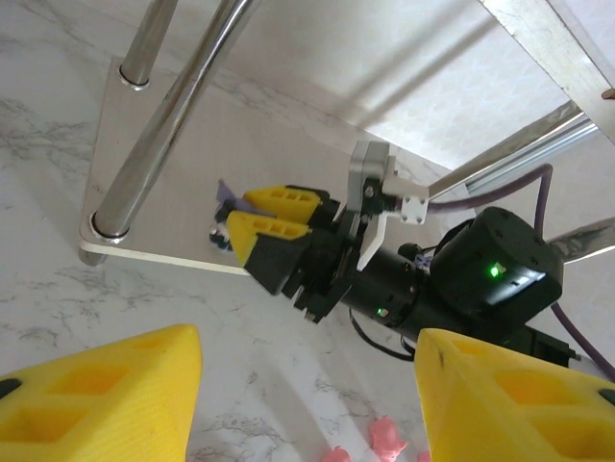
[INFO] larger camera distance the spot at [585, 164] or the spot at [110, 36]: the spot at [585, 164]
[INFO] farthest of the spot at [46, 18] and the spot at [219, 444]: the spot at [46, 18]
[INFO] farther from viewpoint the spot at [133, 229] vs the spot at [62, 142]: the spot at [62, 142]
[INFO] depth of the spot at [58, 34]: 401 mm
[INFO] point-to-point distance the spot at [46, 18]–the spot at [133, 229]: 285 mm
